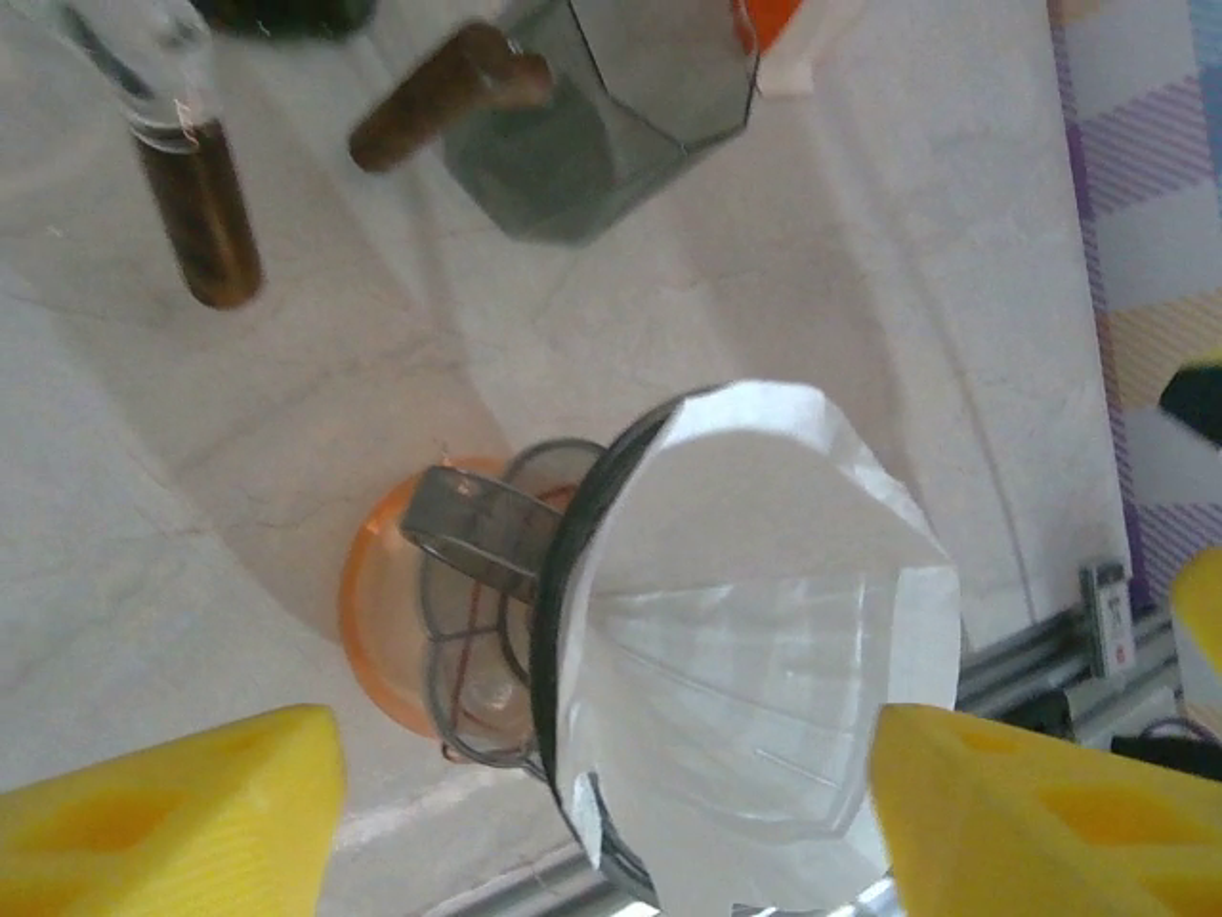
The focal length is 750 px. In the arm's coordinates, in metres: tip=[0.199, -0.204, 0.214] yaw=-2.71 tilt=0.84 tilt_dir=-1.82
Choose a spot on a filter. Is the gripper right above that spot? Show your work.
Filter: pixel (764, 633)
Spot straight below the gripper: (266, 646)
Offset right in the picture: about 0.090 m
Offset up in the picture: about 0.007 m
Picture right, in the arm's axes = (cos(yaw), sin(yaw)) = (cos(-2.71), sin(-2.71)) = (-0.908, -0.418)
Picture up, in the arm's axes = (-sin(yaw), cos(yaw)) = (0.418, -0.908)
Move = offset right * picture right + offset up * picture up = 0.090 * (-0.908, -0.418) + 0.007 * (0.418, -0.908) = (-0.079, -0.044) m
New position = tip + move = (0.199, -0.204) + (-0.079, -0.044) = (0.120, -0.248) m
Distance to move = sqrt((-0.079)^2 + (-0.044)^2) = 0.090 m
Lined up (within 0.02 m)? 0.090 >= 0.02, so no
